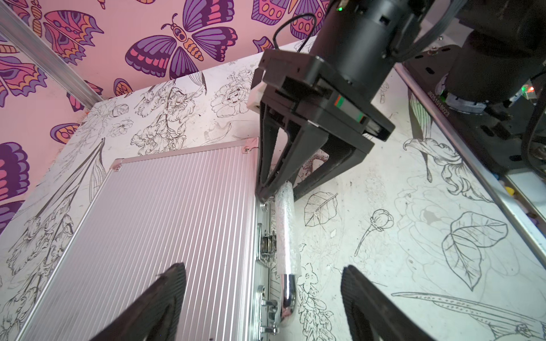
Straight-line range from the fingertips to the chrome handle at (286, 230): 6.1 cm.
The lateral move that lines the hand up with the smaller silvery-pink case at (165, 225) is 9.3 cm left.
Along where the gripper points, the separation between its tips and the smaller silvery-pink case at (165, 225) is 7.6 cm.
